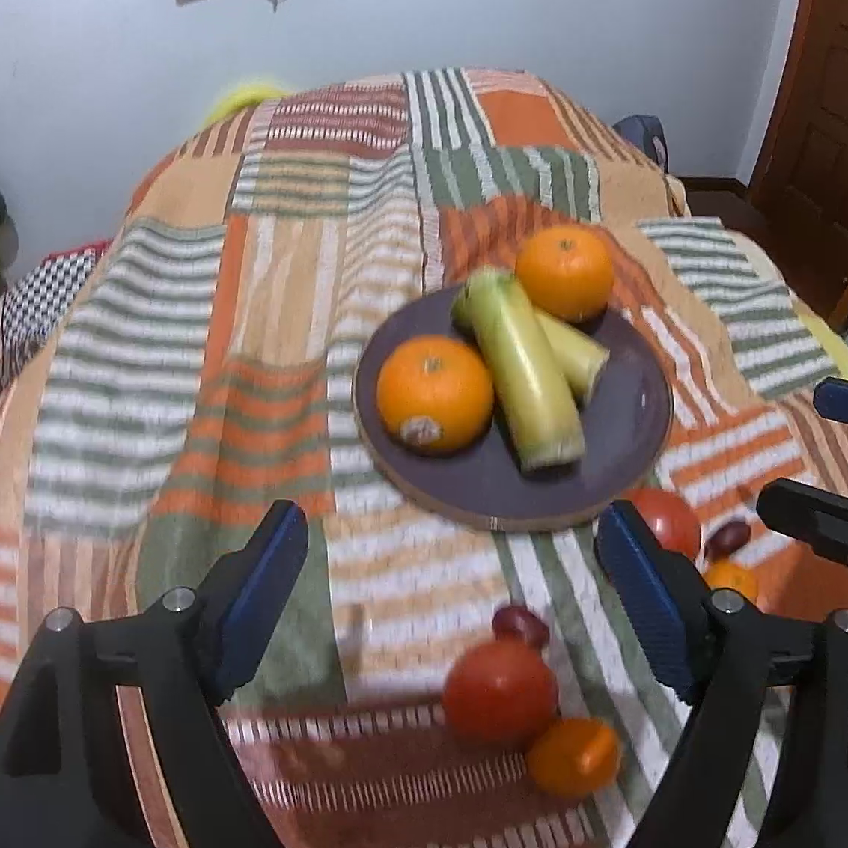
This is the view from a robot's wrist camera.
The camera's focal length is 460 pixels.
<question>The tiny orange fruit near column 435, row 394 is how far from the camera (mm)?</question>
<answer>229</answer>
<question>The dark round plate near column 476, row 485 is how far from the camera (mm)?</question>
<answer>238</answer>
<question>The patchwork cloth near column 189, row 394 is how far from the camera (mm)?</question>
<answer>284</answer>
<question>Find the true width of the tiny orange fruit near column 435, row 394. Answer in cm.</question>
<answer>6.1</answer>
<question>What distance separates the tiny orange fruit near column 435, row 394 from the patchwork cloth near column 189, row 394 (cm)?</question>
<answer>18.4</answer>
